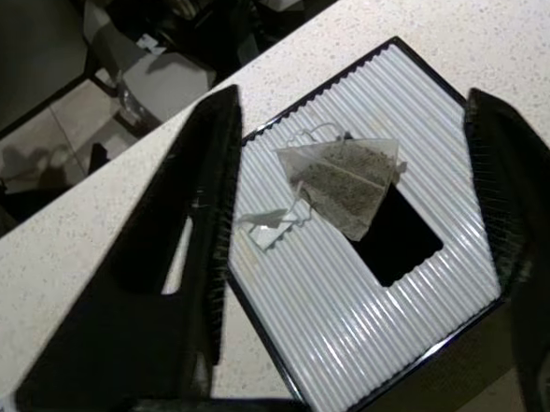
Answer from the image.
the tea bag at column 341, row 170 width estimate: 0.042 metres
